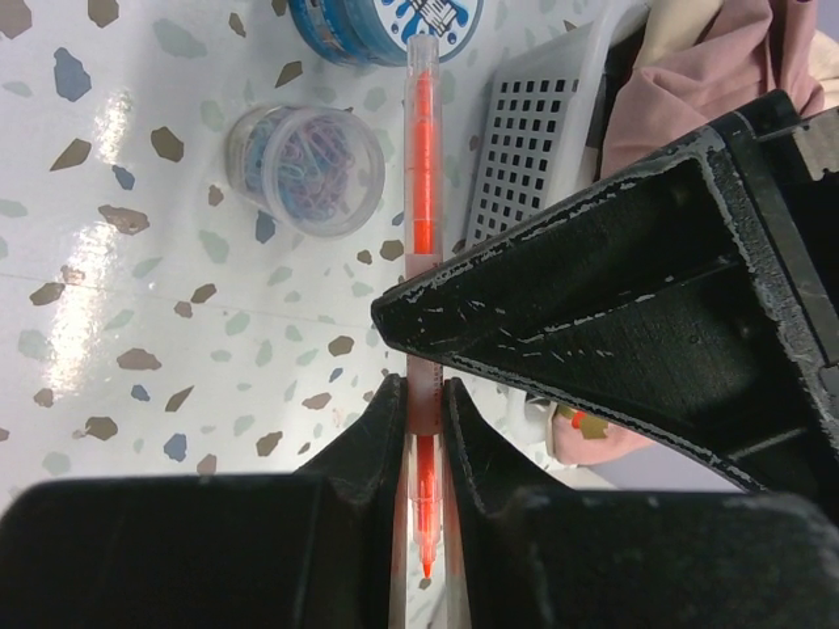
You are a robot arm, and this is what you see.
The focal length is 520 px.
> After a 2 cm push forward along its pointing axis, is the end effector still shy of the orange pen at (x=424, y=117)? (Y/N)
Y
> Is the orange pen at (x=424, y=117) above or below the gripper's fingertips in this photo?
above
